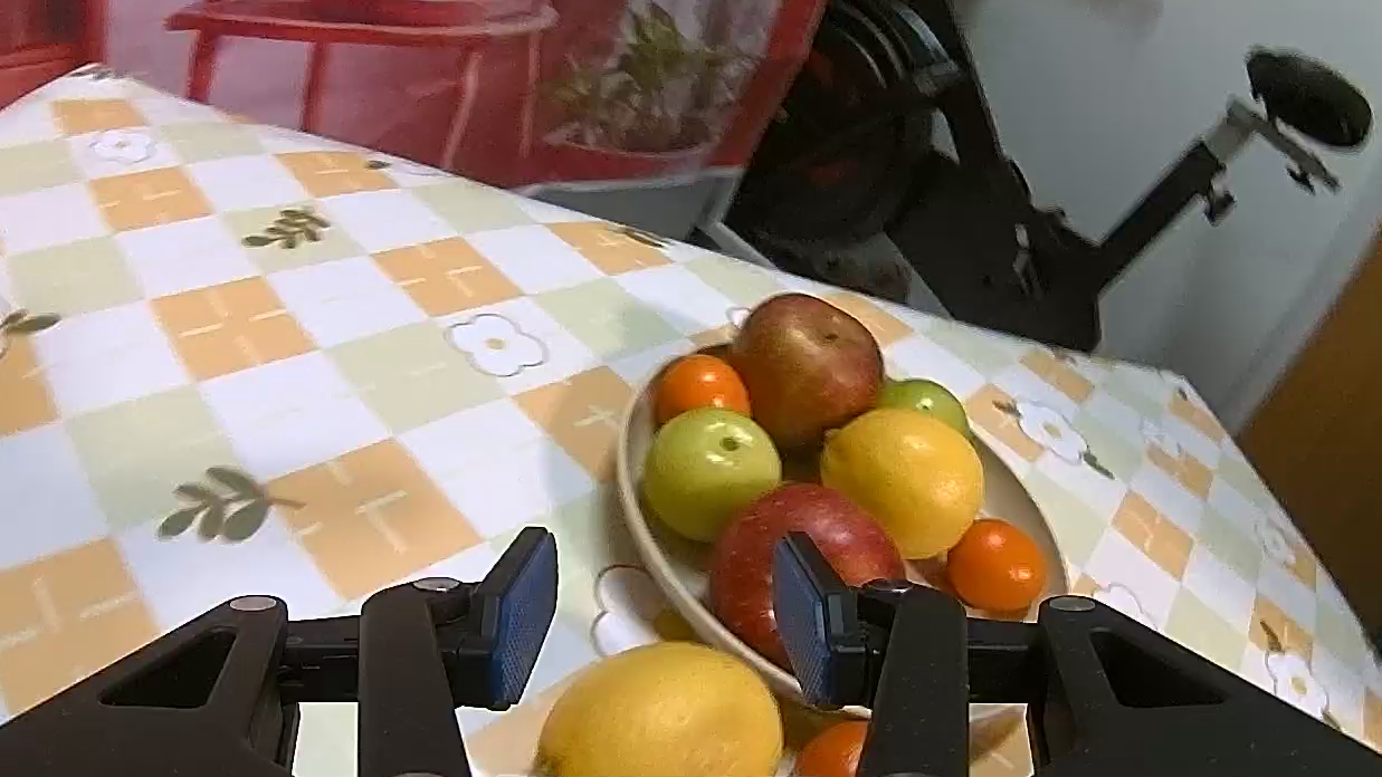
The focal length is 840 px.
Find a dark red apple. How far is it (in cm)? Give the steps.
Pixel: (806, 360)
Edge pixels: (763, 301), (844, 423)
Size in the image = sqrt((844 - 763)^2 + (423 - 301)^2) = 146 px
Real size: about 5.9 cm
Distance = focal length * real size / size in the image = 840 * 5.9 / 146 = 33.9 cm
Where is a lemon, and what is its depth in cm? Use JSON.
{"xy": [905, 466], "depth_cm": 29.8}
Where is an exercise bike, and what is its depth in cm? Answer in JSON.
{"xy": [849, 163], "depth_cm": 138.2}
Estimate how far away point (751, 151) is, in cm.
139.6
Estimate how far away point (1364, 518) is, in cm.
67.2
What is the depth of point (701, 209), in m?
1.433
